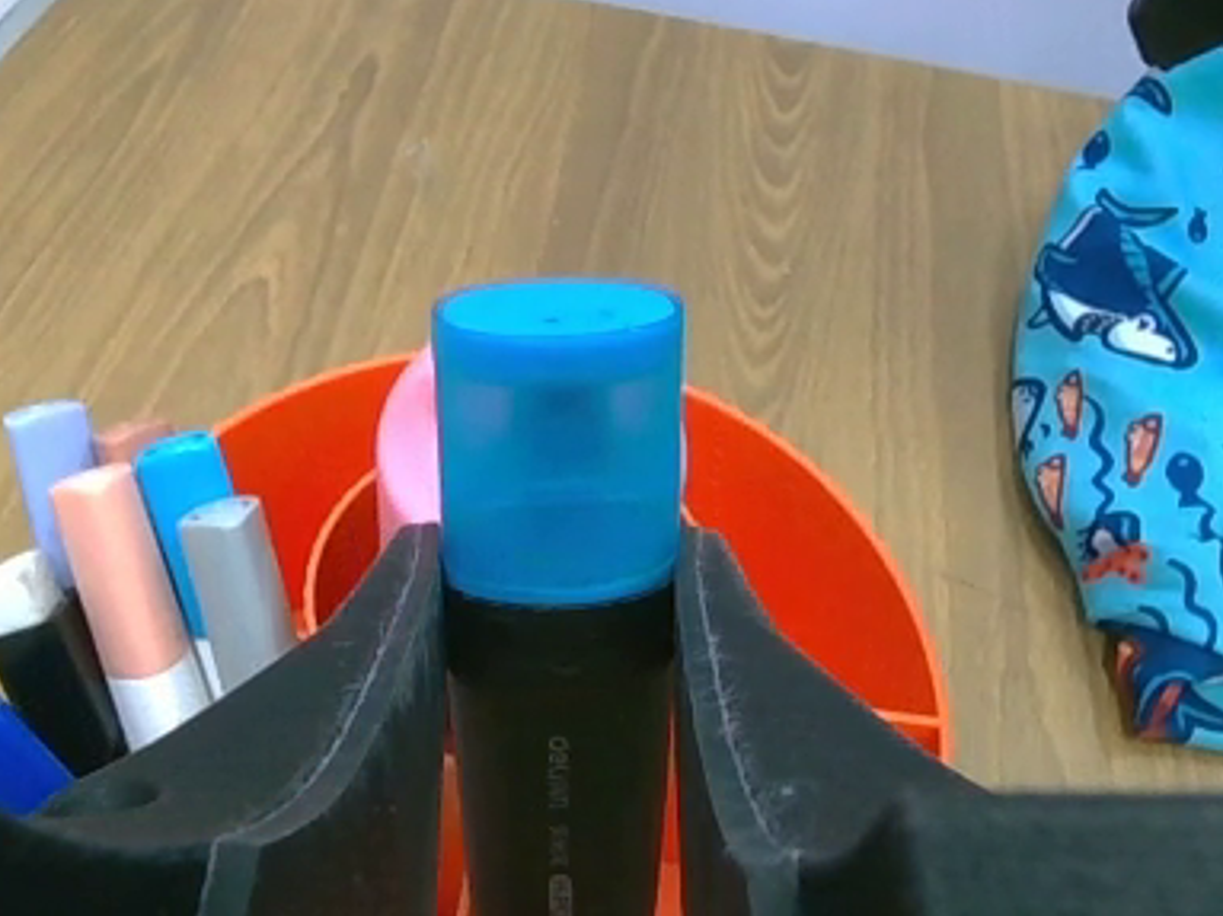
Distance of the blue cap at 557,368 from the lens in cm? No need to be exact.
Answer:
12 cm
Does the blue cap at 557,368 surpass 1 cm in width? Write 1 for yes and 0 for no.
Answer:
1
